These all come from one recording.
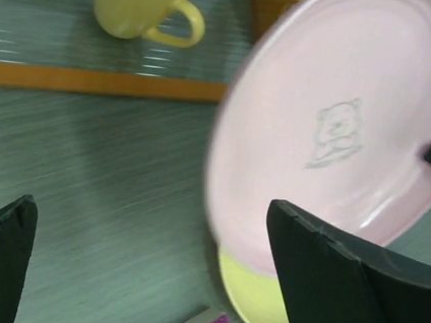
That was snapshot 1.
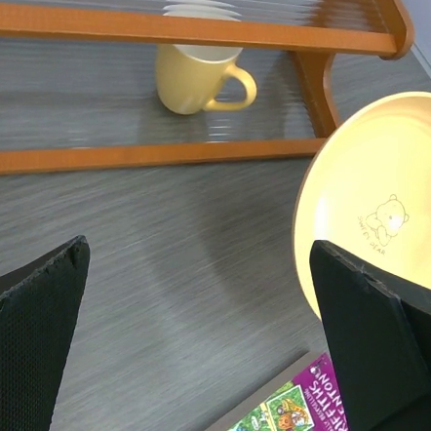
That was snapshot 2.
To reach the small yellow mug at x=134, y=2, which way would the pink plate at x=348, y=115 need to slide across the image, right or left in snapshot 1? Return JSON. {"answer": "left"}
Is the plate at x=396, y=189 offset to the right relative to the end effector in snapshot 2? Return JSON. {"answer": true}
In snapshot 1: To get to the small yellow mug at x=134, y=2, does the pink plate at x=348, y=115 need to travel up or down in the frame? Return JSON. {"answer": "up"}
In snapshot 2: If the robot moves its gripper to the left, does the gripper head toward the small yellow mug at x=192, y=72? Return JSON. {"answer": true}
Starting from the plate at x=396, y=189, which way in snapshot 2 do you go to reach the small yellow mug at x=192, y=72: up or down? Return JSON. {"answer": "up"}
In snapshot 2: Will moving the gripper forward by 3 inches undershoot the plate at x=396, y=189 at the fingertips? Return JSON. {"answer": true}
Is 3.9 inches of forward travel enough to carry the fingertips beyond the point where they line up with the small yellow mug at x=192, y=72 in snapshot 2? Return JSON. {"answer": false}
